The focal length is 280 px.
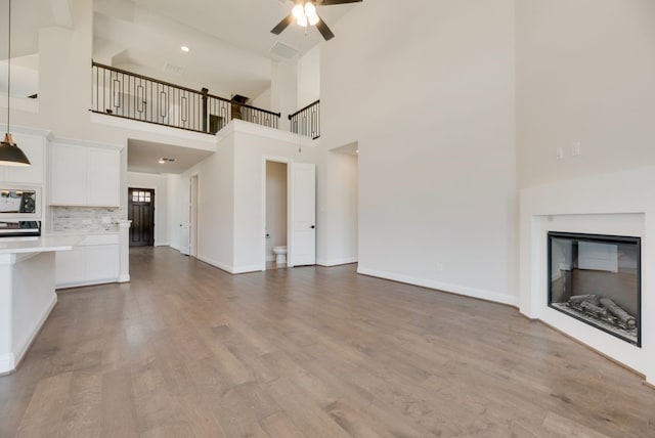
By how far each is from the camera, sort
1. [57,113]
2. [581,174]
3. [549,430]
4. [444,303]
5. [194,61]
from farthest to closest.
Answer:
1. [194,61]
2. [57,113]
3. [444,303]
4. [581,174]
5. [549,430]

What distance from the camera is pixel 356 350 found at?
86.7 inches

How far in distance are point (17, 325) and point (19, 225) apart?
8.73 feet

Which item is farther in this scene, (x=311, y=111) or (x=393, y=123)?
(x=311, y=111)

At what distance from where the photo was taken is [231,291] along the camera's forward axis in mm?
4047

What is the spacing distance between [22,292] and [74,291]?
2.40m

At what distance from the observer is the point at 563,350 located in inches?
86.7

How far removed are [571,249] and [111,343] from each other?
4.23 m

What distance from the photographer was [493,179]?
3.42 meters

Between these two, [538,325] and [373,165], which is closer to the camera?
[538,325]

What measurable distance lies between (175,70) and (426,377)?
960cm

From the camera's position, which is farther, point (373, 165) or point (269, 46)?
point (269, 46)

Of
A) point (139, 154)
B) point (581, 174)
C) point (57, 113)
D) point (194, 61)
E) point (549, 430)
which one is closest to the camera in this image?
point (549, 430)

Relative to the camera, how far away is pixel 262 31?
240 inches

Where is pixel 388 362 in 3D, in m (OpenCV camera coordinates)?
(0.44, 1.04, 2.02)

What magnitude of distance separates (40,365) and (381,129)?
489 cm

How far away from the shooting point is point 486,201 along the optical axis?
3490 mm

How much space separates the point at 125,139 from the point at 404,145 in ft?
16.2

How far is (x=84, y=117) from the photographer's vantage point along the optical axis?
463 cm

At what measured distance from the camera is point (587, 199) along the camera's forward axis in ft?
7.39

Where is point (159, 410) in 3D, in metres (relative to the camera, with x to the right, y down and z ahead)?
(-0.91, 1.04, 1.50)

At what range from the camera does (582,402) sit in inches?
62.1

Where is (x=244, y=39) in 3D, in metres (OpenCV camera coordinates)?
(-1.91, -4.11, 6.37)
